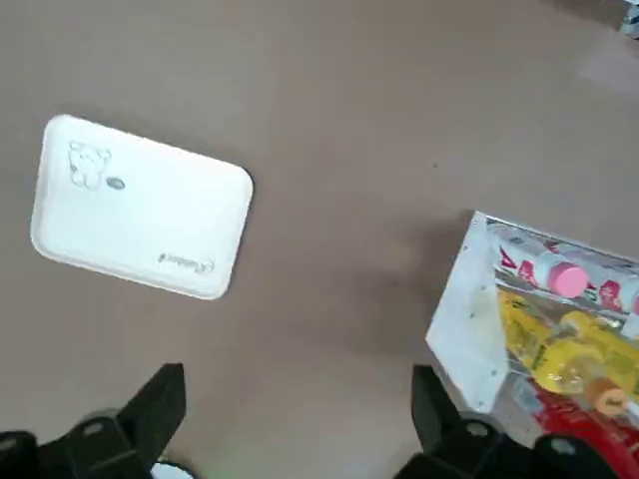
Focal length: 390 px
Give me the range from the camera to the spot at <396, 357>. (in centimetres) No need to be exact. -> 68 centimetres.
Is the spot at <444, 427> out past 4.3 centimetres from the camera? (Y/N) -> Y.
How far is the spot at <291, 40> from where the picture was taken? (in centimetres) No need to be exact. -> 55 centimetres.
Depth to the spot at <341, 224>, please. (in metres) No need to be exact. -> 0.62 metres.
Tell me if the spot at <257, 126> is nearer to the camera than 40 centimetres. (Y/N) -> N.
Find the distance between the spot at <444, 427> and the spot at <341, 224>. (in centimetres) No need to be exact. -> 52 centimetres.
